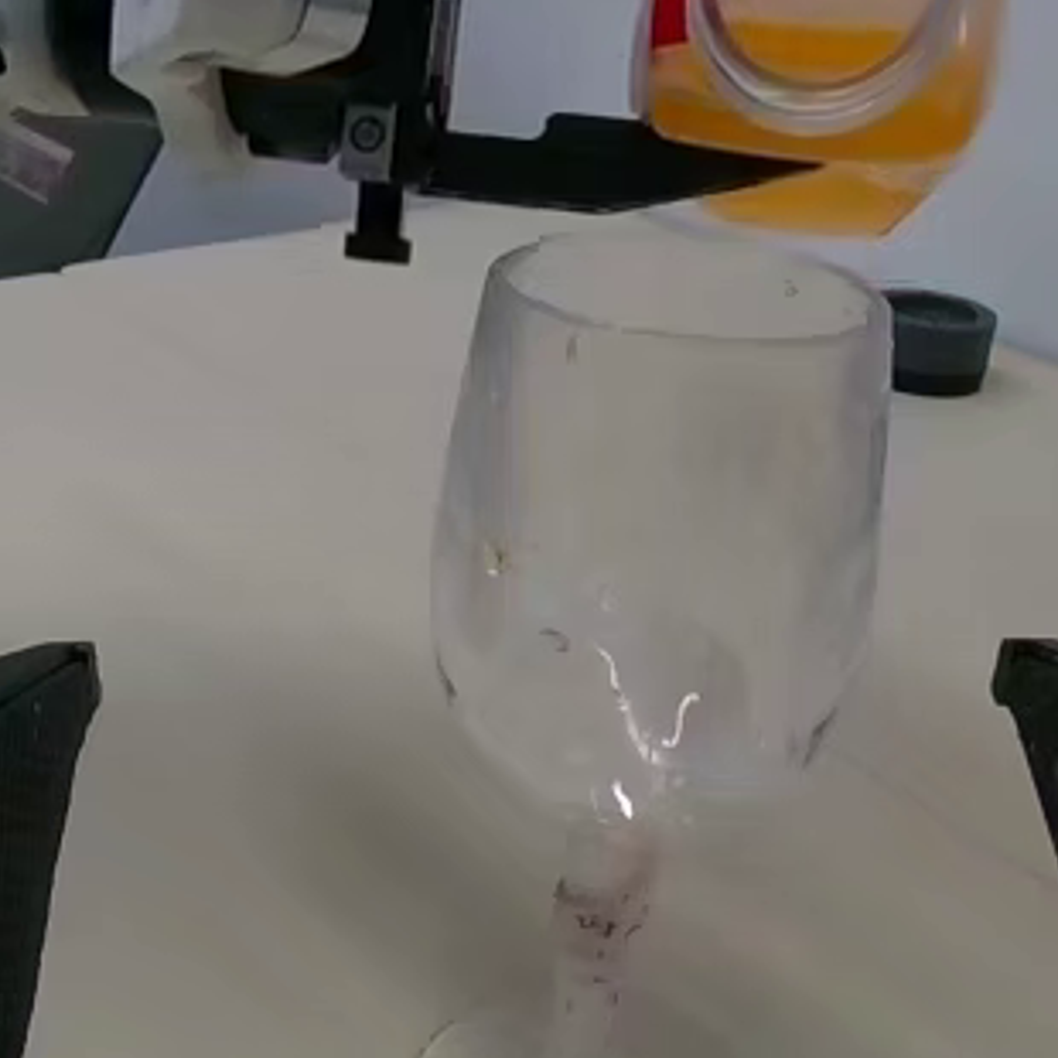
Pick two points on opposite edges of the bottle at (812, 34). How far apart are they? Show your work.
Actual size: about 5.8 cm
Edges: (648, 7), (994, 65)
Size in the image = sqrt((994 - 648)^2 + (65 - 7)^2) = 351 px
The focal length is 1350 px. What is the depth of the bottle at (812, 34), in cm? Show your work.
Depth = focal length * actual size / size in the image = 1350 * 5.8 / 351 = 22.3 cm
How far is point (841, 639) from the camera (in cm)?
21.7
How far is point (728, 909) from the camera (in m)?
0.33
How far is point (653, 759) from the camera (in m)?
0.21
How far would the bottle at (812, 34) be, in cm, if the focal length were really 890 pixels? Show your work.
Depth = focal length * actual size / size in the image = 890 * 5.8 / 351 = 14.7 cm
